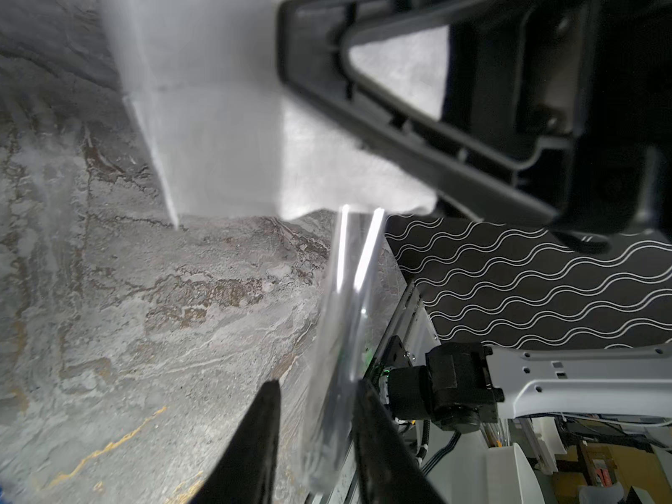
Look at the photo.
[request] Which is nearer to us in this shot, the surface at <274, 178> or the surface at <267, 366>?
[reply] surface at <274, 178>
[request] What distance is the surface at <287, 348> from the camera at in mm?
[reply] 313
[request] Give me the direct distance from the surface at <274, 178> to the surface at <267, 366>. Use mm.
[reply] 253
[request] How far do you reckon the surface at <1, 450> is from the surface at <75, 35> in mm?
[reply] 286
